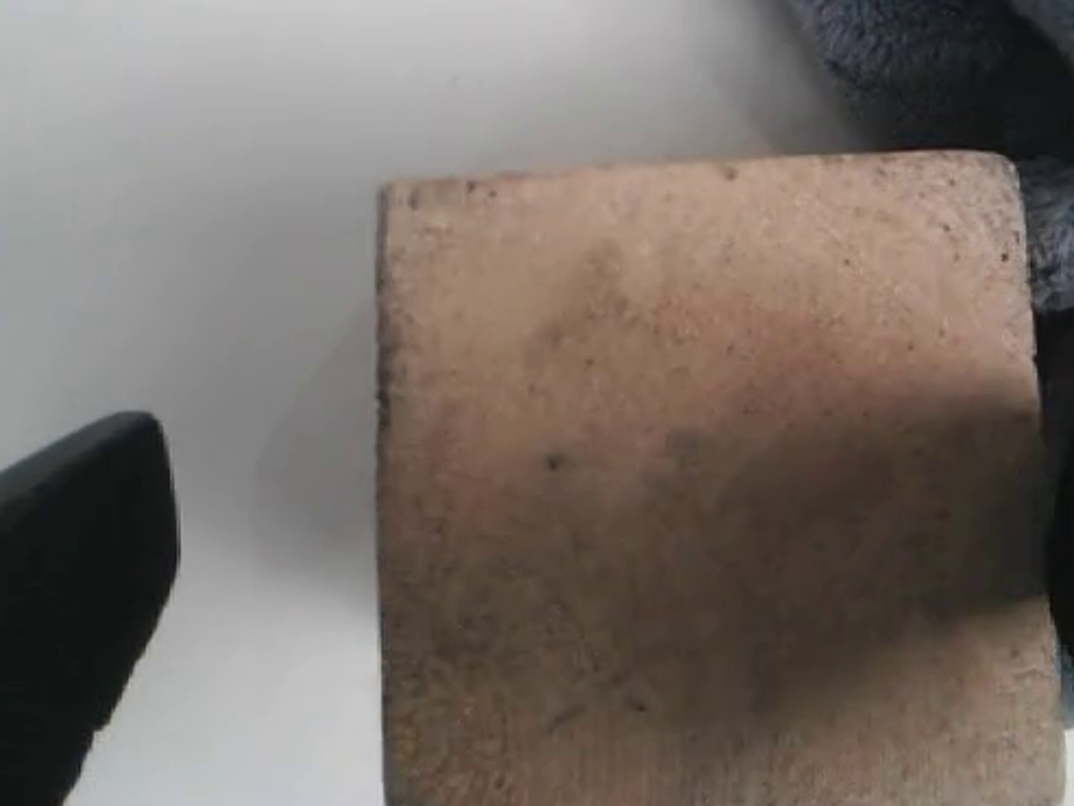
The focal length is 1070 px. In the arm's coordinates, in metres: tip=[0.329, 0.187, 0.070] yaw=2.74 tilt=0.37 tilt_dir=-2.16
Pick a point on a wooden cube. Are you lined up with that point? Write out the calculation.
Wooden cube: pixel (713, 467)
Going straight down, the gripper lands at: (612, 549)
Error right in the image: about 0.011 m
Error up in the image: about 0.009 m
Image right, in the arm's axes = (cos(yaw), sin(yaw)) = (cos(2.74), sin(2.74)) = (-0.920, 0.391)
Image up, in the arm's axes = (-sin(yaw), cos(yaw)) = (-0.391, -0.920)
Move = error right * image right + error up * image up = 0.011 * (-0.920, 0.391) + 0.009 * (-0.391, -0.920) = (-0.014, -0.004) m
Target = tip + move = (0.329, 0.187) + (-0.014, -0.004) = (0.315, 0.183) m
Length of the move = sqrt((-0.014)^2 + (-0.004)^2) = 0.015 m
Lined up (within 0.02 m)? 0.015 < 0.02, so yes
